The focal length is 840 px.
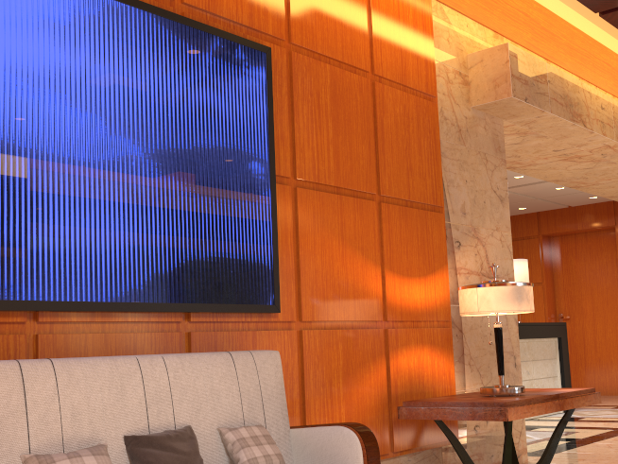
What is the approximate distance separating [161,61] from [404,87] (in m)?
2.20

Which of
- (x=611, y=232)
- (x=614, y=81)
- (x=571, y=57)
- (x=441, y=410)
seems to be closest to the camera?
(x=441, y=410)

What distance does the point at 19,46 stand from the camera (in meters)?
3.45

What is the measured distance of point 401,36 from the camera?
226 inches

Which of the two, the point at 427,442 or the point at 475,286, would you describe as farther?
the point at 427,442

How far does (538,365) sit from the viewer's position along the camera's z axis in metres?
10.2

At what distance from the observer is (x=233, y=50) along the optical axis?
14.4ft

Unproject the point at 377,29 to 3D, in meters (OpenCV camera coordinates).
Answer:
(0.45, -1.33, 5.52)

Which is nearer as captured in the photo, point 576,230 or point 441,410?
point 441,410

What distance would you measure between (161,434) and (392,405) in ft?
6.94

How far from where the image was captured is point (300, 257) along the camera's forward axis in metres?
4.67

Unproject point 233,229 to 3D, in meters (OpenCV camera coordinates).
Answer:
(-0.38, -0.01, 4.23)

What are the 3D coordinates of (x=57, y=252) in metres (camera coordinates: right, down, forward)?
(-1.03, 0.09, 3.46)

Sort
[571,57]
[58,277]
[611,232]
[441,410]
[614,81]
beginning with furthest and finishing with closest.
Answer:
[611,232], [614,81], [571,57], [441,410], [58,277]

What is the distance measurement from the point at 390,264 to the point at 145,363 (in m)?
2.21

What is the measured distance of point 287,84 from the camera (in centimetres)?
480

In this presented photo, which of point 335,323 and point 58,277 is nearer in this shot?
point 58,277

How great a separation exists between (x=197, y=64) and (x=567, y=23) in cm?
510

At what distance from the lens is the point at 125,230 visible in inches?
147

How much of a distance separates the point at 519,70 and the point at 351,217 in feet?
7.22

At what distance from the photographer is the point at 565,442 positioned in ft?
24.7

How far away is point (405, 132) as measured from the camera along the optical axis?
5.63 m

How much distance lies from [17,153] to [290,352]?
1.82m
